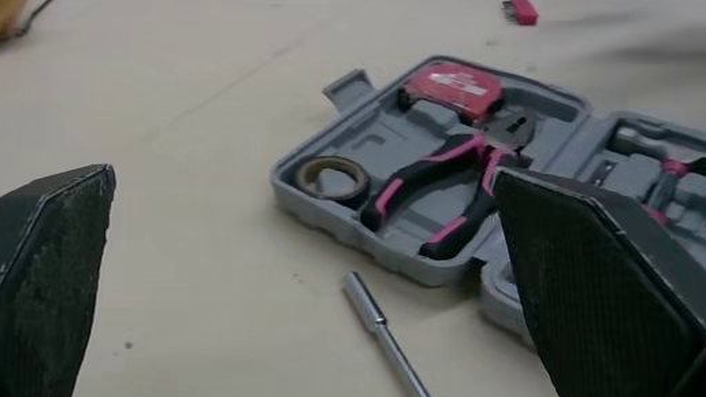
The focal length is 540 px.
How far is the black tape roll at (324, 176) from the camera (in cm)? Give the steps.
True span ≈ 4.3 cm
Edge pixels: (297, 168), (368, 189)
Span in the image = √((368 - 297)² + (189 - 168)²) = 74 px
Depth = focal length × true span / span in the image = 540 × 4.3 / 74 = 31.4 cm
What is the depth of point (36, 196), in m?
0.07
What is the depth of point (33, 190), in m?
0.07
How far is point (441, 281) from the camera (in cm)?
25.2
